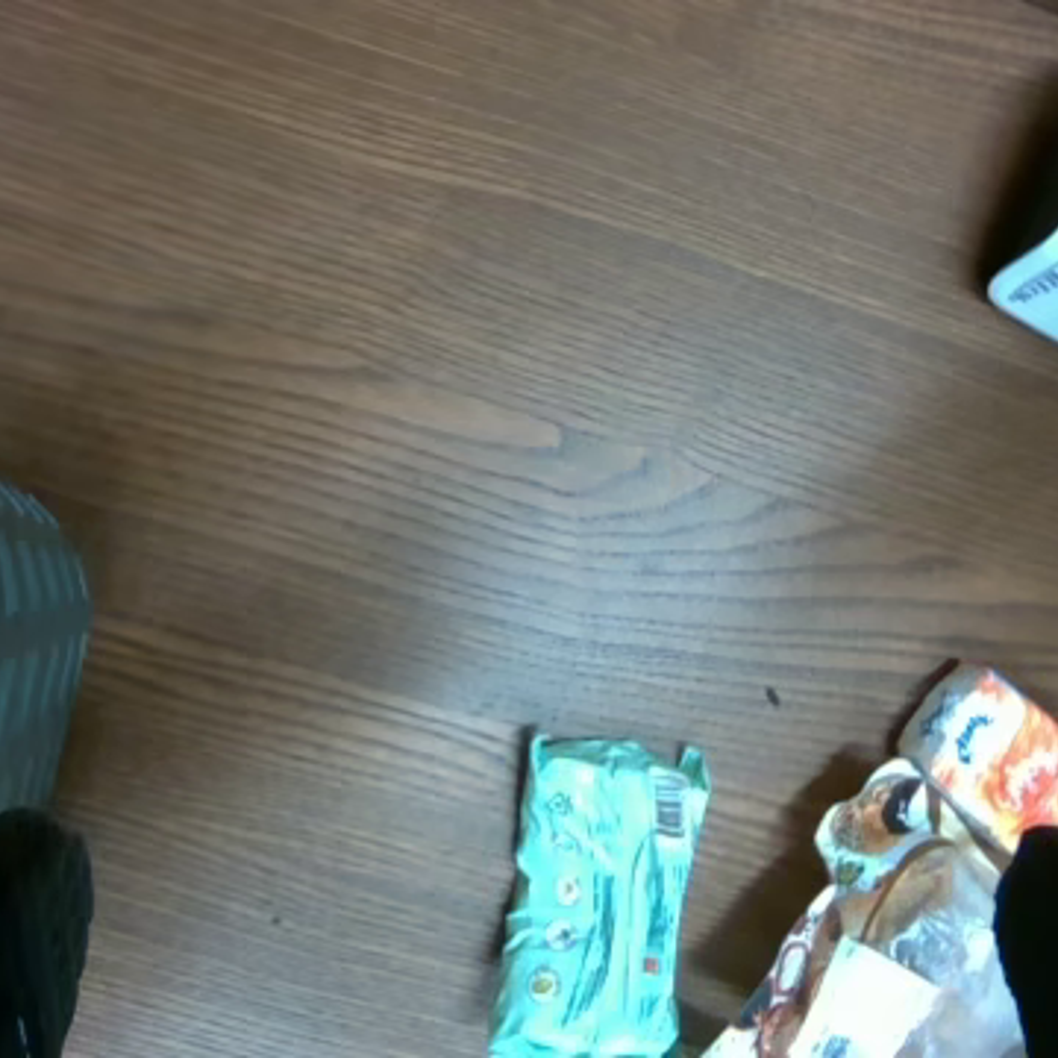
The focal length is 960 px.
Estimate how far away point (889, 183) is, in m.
0.422
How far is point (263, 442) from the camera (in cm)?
37.8
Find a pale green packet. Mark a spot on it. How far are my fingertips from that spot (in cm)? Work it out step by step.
Where the fingertips would meet: pixel (523, 870), depth ≈ 9.5 cm
Pale green packet: pixel (609, 803), depth ≈ 36.8 cm
Forward = object depth - fingertip depth = 36.8 - 9.5 = 27.3 cm
Right of the fingertips ≈ 3.0 cm
Down from the fingertips ≈ 7.1 cm
Straight-line distance = √(forward² + right² + down²) = √(27.3² + 3.0² + 7.1²) = 28.4 cm
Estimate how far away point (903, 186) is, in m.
0.423
